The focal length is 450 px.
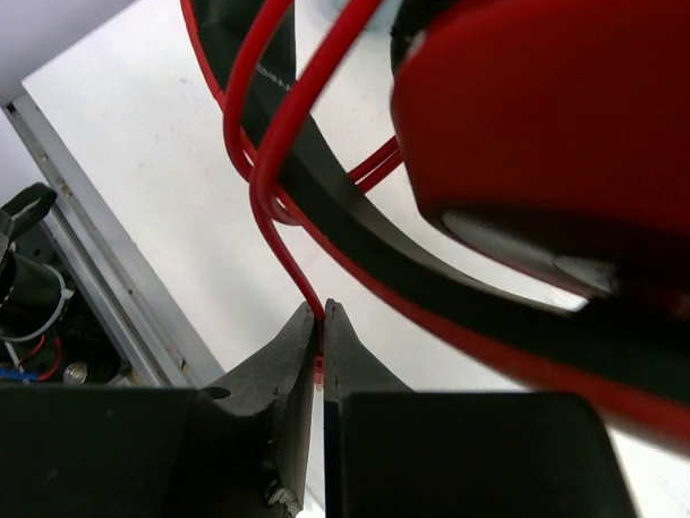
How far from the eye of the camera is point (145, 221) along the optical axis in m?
0.395

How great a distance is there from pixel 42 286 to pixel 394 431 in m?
0.398

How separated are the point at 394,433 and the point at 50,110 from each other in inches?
22.48

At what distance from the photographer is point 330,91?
0.420 meters

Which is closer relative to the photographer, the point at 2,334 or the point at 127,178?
the point at 2,334

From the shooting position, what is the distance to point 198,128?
1.402ft

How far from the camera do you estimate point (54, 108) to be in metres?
0.472

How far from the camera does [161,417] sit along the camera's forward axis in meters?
0.033

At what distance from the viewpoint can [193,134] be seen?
1.397 ft

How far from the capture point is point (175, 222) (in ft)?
1.278

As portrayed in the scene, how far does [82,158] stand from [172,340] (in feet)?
0.725

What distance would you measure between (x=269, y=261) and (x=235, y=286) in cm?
3.4

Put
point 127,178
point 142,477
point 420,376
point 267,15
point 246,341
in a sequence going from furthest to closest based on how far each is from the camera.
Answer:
point 127,178, point 246,341, point 420,376, point 267,15, point 142,477

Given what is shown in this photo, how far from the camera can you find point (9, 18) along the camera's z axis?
477mm

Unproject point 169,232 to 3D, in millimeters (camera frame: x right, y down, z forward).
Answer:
(-154, -23, 386)

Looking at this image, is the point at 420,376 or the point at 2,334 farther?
the point at 2,334

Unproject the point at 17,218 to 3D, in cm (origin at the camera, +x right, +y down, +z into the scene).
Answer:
(-25.8, -3.2, 34.4)
